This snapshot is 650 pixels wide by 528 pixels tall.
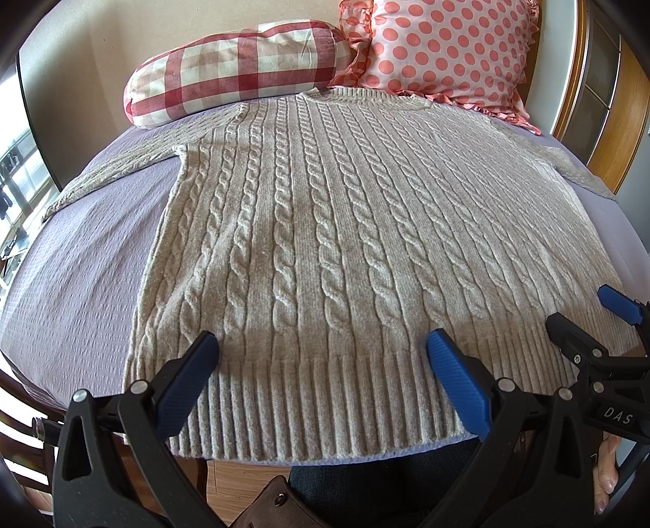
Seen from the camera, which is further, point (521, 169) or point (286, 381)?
point (521, 169)

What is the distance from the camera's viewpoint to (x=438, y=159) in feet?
0.71

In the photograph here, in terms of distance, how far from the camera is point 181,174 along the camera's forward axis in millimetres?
192

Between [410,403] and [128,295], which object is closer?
[410,403]

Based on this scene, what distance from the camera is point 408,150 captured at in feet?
0.73

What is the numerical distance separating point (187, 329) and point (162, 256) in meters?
0.06

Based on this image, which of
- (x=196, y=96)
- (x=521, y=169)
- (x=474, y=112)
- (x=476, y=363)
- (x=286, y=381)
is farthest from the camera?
(x=474, y=112)

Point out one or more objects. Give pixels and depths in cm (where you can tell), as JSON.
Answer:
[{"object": "lavender bedspread", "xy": [81, 264]}, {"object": "red plaid bolster", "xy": [236, 69], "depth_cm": 29.5}, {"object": "beige cable-knit sweater", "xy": [333, 244]}, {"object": "wood floor", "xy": [240, 479]}, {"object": "pink polka-dot pillow", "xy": [447, 49]}]

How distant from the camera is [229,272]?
5.16 inches

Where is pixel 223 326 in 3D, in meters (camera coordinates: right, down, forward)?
(-0.050, 0.031, 0.114)

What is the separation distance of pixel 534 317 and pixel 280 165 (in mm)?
225

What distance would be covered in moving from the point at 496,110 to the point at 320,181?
21.61 inches

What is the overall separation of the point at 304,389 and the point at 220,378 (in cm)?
3.9

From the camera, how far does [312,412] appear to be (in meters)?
0.09

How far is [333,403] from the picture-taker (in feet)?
0.31

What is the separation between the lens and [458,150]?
23.3 cm

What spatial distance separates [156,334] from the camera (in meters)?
0.10

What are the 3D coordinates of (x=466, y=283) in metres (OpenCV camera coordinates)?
(0.083, 0.011, 0.128)
